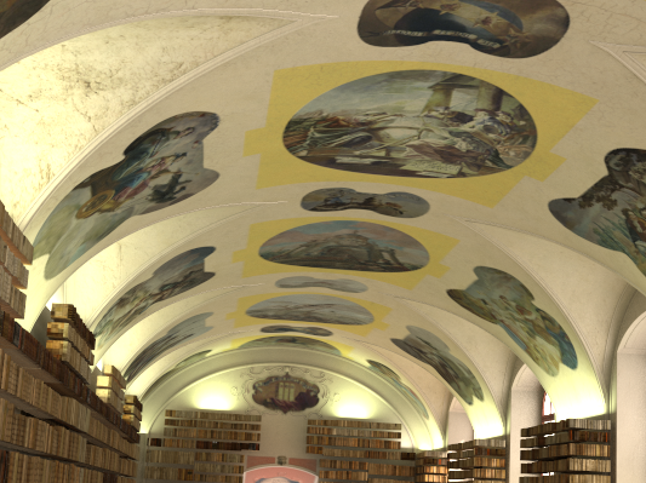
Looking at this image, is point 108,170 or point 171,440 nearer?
point 108,170

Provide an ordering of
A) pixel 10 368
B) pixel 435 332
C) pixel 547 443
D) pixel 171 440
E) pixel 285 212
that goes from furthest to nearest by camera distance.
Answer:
1. pixel 171 440
2. pixel 435 332
3. pixel 547 443
4. pixel 285 212
5. pixel 10 368

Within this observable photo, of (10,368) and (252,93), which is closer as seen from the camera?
(10,368)

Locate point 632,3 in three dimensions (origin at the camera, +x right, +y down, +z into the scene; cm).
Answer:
(332, -256, 1171)

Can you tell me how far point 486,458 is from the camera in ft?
95.6

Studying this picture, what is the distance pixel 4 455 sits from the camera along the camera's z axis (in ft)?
40.7

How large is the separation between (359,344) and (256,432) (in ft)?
18.4

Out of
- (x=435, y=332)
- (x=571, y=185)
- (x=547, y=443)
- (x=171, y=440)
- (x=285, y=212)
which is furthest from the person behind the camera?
(x=171, y=440)

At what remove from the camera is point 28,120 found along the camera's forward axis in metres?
13.1

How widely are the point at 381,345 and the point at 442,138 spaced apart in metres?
18.8

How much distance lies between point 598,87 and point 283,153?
535 cm

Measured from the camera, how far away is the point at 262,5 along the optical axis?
1177 cm

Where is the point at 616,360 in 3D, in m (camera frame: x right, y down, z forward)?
(6.07, 2.46, 22.05)

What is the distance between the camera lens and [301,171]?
18.3 meters

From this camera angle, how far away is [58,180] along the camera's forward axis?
13514 millimetres

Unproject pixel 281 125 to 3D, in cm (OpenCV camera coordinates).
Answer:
(-60, -168, 1580)

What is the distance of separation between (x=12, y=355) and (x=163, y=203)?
459 centimetres

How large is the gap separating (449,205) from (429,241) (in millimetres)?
2638

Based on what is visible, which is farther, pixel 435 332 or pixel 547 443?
pixel 435 332

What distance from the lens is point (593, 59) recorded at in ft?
43.1

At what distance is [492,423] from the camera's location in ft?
101

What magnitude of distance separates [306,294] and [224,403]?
10.5 meters

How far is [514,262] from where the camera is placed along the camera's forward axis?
21.4 m
